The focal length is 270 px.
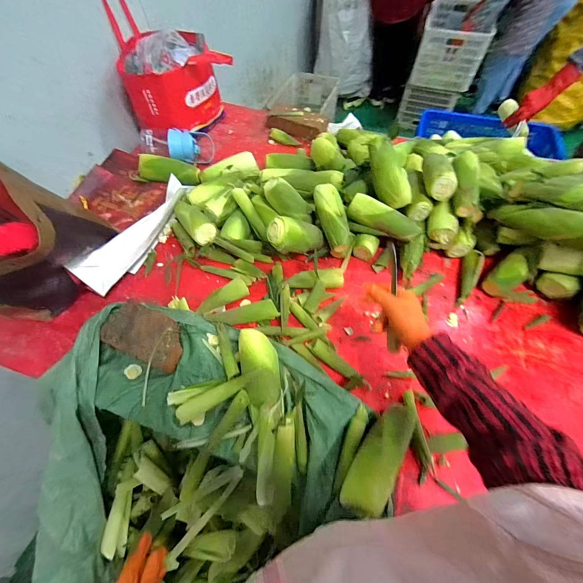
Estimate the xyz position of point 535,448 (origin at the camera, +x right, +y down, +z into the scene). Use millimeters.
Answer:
(254, 163, 281)

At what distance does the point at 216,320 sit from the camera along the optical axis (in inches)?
25.61

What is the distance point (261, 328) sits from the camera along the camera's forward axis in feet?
2.124

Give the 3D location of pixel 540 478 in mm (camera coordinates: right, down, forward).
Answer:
(241, 181, 262)

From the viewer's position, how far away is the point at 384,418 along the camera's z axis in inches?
19.79

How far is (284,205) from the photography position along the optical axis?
719 millimetres

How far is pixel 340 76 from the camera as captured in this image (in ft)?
7.418

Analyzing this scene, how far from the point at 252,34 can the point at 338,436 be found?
2.149m

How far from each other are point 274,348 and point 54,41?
947 mm

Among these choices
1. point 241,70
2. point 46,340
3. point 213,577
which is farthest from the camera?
point 241,70

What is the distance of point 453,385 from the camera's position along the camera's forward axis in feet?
1.228

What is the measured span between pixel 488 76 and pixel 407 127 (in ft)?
2.015

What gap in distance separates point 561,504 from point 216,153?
113.4cm

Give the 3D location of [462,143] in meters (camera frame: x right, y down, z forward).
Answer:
(0.579, -0.501, 0.917)

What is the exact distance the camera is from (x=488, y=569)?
0.210 meters

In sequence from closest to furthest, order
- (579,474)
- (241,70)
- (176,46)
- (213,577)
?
(579,474), (213,577), (176,46), (241,70)

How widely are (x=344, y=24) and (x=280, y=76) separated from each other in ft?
1.946

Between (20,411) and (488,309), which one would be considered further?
(20,411)

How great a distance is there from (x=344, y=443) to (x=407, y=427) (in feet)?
0.399

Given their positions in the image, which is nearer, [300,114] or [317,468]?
[317,468]

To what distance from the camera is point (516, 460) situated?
28.2 centimetres

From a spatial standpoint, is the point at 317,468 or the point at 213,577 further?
the point at 213,577

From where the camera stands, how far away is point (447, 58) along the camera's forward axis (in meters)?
1.916
